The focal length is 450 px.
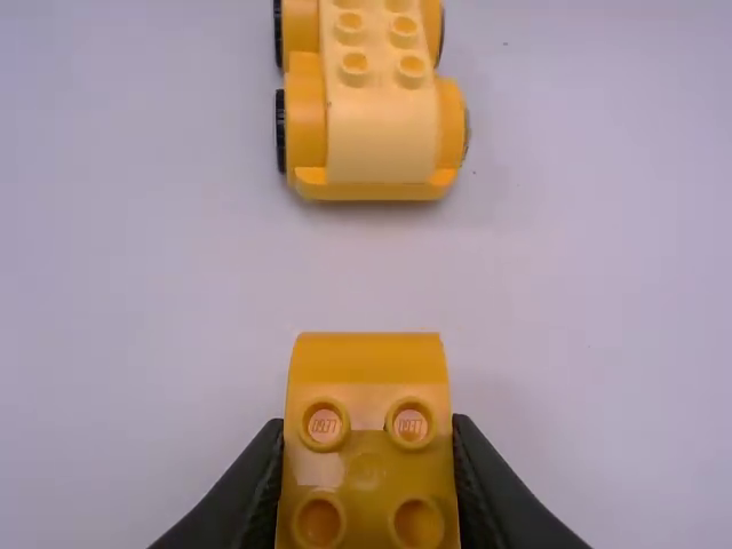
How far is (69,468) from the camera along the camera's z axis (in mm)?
115

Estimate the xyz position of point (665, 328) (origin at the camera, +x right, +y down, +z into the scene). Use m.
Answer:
(0.103, 0.017, 0.154)

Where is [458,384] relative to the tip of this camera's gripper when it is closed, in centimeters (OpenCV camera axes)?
(2.7, -0.3, 4.2)

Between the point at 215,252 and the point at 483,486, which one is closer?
the point at 483,486

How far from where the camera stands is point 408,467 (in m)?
0.079

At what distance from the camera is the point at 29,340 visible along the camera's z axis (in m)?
0.125

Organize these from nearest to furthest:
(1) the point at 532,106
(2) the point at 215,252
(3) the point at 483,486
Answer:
(3) the point at 483,486 → (2) the point at 215,252 → (1) the point at 532,106

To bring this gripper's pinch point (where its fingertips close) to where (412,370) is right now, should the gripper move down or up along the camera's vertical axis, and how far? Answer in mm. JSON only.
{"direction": "up", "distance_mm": 17}

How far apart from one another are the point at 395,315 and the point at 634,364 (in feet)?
0.267

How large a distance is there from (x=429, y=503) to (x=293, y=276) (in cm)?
8.5

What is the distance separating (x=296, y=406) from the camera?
3.27 inches

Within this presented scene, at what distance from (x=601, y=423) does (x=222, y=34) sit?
197mm

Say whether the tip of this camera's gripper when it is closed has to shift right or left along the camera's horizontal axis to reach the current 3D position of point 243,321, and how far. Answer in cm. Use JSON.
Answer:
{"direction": "left", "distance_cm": 3.8}

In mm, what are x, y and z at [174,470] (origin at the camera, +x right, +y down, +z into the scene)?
(-51, 51, 118)

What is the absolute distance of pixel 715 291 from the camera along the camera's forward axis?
163 millimetres

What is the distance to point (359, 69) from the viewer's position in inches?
5.00

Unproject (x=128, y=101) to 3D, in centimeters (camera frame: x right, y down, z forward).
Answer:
(-8.6, -6.4, 16.0)

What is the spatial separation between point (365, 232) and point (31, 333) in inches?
4.06

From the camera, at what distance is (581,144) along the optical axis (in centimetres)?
18.1

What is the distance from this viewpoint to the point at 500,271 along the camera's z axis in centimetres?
15.4

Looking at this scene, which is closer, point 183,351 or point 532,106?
point 183,351

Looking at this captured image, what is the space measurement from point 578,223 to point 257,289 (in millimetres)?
118

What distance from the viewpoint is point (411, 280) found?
14.8 cm

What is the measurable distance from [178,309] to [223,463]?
1.83 inches

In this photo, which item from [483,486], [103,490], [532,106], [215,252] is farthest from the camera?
[532,106]

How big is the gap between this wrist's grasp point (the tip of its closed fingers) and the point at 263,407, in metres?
0.044

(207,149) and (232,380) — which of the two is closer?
(232,380)
